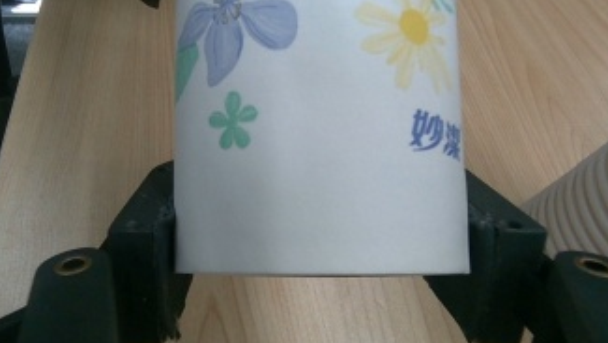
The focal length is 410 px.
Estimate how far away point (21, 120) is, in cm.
21.5
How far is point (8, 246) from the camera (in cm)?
17.7
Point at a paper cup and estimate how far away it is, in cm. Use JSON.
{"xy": [320, 150], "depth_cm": 6.3}
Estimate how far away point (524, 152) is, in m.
0.240
